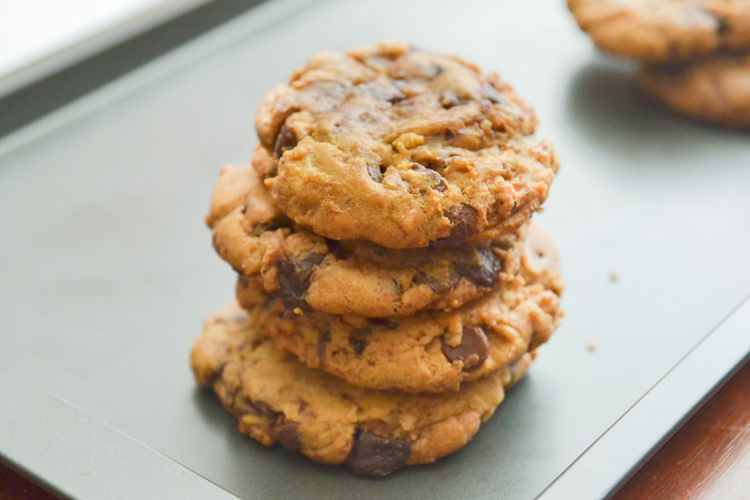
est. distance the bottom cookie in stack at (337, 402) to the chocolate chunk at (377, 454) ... 0.016 m
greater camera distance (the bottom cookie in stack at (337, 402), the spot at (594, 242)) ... the spot at (594, 242)
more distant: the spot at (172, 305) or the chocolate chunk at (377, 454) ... the spot at (172, 305)
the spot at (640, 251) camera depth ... 0.393 m
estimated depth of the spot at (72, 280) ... 0.382 m
